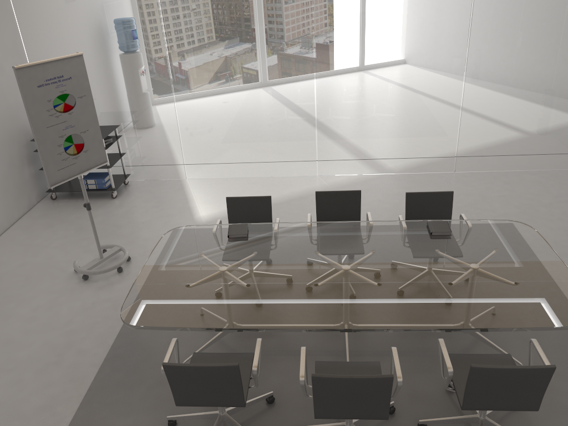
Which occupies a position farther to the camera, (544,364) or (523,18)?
(523,18)

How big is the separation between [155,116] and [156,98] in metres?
0.26

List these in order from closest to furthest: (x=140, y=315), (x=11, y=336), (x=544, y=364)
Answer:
(x=544, y=364) < (x=140, y=315) < (x=11, y=336)

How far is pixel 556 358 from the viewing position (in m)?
3.62

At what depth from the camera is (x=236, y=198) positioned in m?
4.54

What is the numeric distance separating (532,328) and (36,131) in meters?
4.01

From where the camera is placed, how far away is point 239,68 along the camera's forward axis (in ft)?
20.7

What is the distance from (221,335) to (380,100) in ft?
12.9

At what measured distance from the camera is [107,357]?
12.8ft

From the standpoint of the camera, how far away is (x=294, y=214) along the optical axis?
5913 millimetres

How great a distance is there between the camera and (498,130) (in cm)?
646

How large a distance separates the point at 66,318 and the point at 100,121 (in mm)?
3307

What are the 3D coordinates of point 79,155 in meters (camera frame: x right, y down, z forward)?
(-1.90, -0.54, 4.58)

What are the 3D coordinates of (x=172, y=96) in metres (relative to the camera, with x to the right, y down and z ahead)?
(-1.48, -1.54, 6.54)

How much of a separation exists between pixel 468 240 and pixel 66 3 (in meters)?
5.49

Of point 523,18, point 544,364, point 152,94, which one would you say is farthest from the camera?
point 152,94

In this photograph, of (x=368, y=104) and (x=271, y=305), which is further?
(x=368, y=104)

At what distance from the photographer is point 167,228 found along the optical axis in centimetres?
576

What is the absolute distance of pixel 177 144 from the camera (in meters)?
6.84

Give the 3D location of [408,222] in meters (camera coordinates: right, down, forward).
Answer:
(1.04, 0.08, 4.10)

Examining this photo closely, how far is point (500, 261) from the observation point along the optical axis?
11.5 feet

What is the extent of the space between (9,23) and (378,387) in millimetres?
6200

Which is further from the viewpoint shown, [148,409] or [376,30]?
[376,30]
